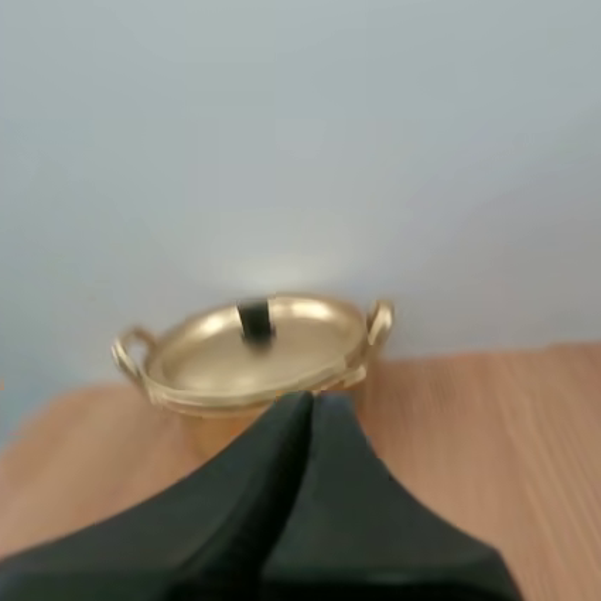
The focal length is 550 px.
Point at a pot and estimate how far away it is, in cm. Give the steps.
Pixel: (252, 357)
Opposite edges: (147, 397), (383, 340)
Size in the image = √((383 - 147)² + (397 - 340)²) = 243 px
Real size ≈ 16.7 cm
Depth = focal length × real size / size in the image = 550 × 16.7 / 243 = 37.8 cm
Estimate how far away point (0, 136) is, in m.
0.457
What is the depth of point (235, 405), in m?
0.346
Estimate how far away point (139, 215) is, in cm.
48.1
